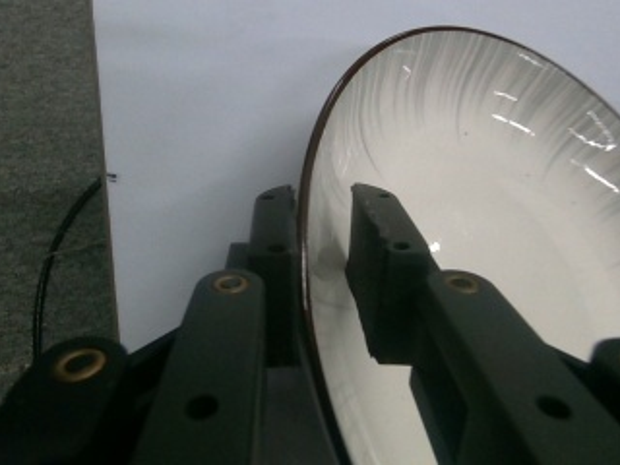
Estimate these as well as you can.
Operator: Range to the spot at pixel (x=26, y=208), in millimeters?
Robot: It's 691mm away.
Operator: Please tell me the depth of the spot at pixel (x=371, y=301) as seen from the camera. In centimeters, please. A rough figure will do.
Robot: 9cm, roughly.
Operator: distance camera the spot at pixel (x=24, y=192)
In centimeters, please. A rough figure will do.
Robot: 70cm.
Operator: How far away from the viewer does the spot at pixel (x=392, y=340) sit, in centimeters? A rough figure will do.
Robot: The camera is 8cm from the spot at pixel (x=392, y=340).
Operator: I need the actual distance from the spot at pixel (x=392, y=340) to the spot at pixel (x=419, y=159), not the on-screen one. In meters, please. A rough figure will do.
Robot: 0.08m or so.
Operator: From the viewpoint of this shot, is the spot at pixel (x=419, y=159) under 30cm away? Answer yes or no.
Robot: Yes.
